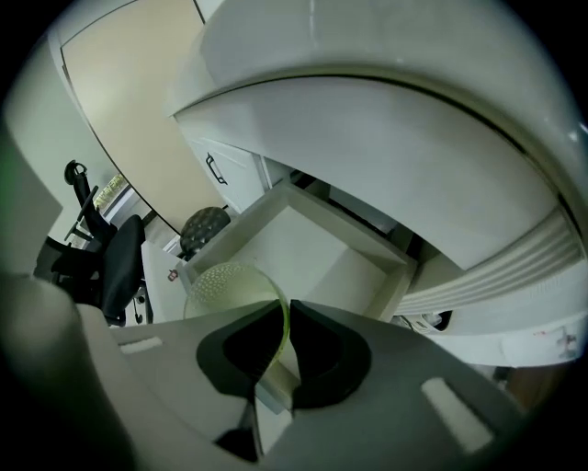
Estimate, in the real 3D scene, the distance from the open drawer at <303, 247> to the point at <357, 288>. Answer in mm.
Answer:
I get 114 mm.
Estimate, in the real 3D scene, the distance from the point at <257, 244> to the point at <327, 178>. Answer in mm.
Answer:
I get 182 mm.
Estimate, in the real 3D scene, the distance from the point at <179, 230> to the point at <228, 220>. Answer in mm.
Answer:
I get 612 mm.
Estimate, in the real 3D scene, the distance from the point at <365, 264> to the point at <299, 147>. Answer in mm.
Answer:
I get 201 mm.
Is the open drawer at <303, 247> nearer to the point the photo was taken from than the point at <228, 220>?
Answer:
Yep
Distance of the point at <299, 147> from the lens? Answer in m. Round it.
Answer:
I'd say 0.13 m.
